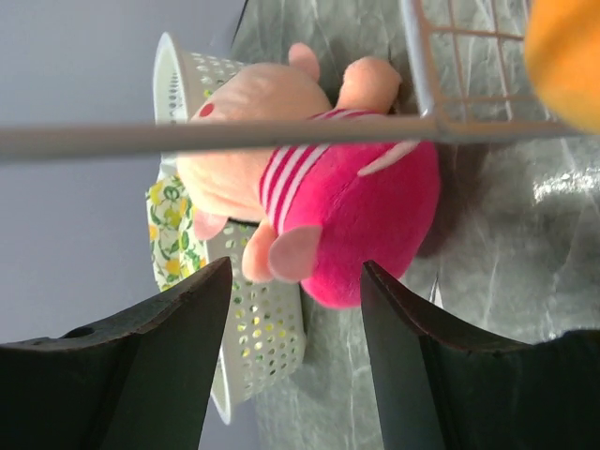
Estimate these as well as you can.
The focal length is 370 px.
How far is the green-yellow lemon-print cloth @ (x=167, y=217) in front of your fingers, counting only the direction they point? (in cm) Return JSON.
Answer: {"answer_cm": 21}
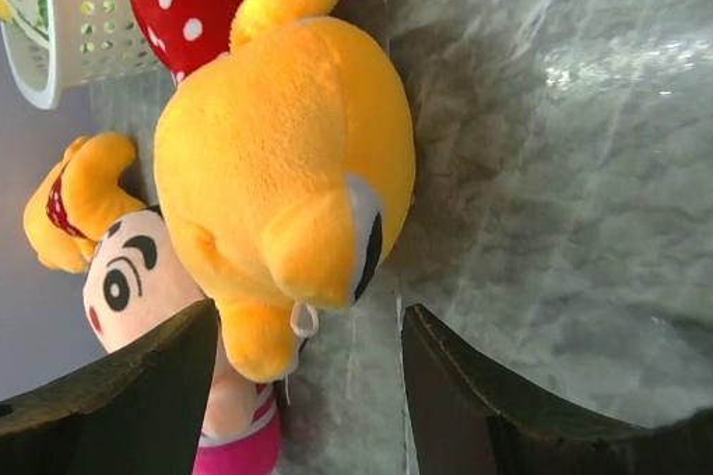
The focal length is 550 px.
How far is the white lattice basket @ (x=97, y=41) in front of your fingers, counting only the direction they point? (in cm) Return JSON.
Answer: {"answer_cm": 21}
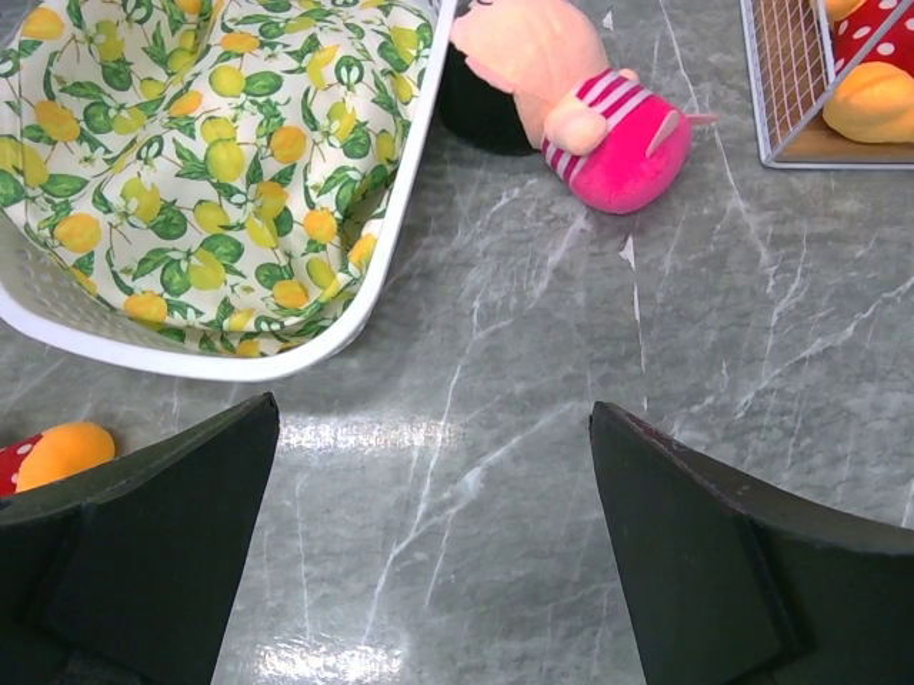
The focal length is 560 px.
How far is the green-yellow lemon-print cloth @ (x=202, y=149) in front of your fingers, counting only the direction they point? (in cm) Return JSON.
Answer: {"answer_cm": 20}
